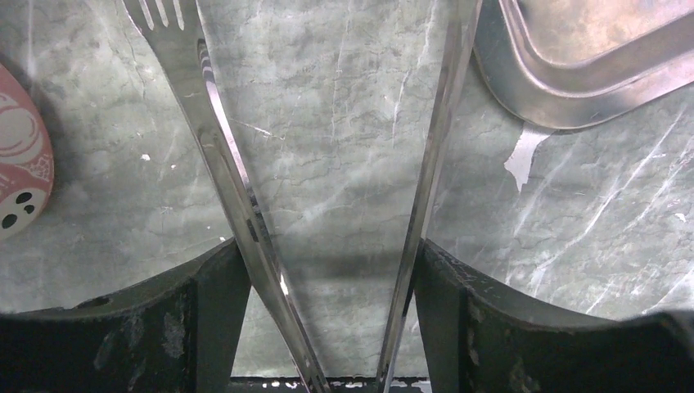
the spot at column 381, row 123 z distance from camera:
13 cm
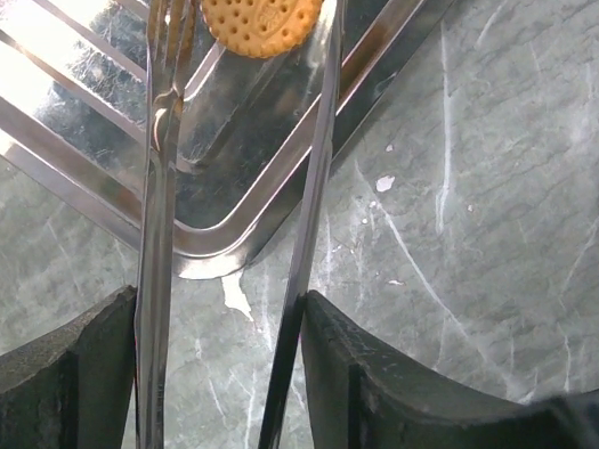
the spot at column 551, row 294 z distance from camera:
23 cm
